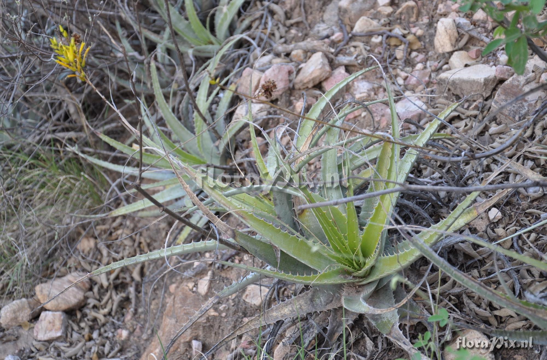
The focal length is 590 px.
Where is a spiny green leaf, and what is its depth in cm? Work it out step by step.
Pixel: (300, 279)
Endpoints: (219, 262), (354, 280)
Apparent size = √((354 − 219)² + (280 − 262)²) = 136 px
Actual size ≈ 22.0 cm
Depth = focal length × actual size / apparent size = 590 × 22.0 / 136 = 95.4 cm
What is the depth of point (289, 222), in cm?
107.3
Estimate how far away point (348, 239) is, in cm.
100.8
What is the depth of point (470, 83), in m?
1.215
